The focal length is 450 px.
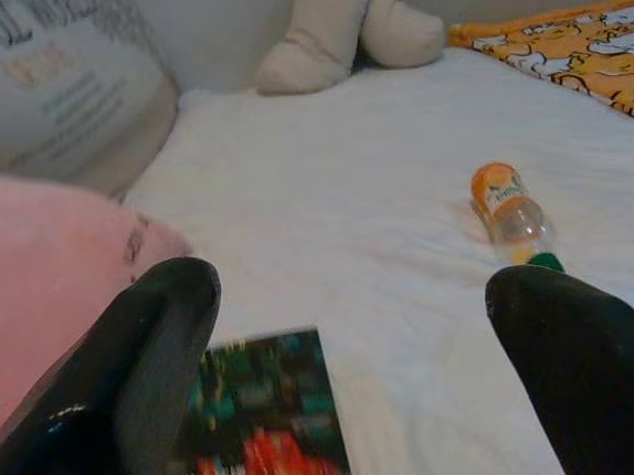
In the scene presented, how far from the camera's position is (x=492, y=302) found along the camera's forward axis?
0.10 m

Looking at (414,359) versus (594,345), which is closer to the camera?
(594,345)

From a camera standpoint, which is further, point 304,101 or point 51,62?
point 304,101

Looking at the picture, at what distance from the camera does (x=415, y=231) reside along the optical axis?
526 mm

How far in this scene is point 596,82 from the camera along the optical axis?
0.79 metres

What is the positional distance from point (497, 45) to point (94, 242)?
1.05 m

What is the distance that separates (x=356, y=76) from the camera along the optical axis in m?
1.12

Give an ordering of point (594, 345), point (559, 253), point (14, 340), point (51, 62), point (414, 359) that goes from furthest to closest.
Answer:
1. point (51, 62)
2. point (559, 253)
3. point (414, 359)
4. point (14, 340)
5. point (594, 345)

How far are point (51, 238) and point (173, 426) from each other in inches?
13.93

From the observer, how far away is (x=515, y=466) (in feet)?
0.95

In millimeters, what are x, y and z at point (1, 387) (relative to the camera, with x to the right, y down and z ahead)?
(-188, 89, 271)

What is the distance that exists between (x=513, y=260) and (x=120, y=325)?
1.445ft

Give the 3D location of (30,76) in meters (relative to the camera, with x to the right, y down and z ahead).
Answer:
(-0.389, -0.218, 0.618)

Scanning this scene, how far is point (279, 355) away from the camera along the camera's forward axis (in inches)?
15.32

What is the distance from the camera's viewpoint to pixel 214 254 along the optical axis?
1.853 ft

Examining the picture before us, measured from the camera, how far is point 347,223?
22.39 inches

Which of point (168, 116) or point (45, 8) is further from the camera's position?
point (168, 116)

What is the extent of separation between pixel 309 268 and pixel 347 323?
0.325ft

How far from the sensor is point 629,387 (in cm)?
6.1

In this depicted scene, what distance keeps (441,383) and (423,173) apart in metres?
0.36

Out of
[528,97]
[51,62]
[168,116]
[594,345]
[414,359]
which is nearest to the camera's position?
[594,345]

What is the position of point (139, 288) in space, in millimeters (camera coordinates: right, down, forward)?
(-32, 9, 81)

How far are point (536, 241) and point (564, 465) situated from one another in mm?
430
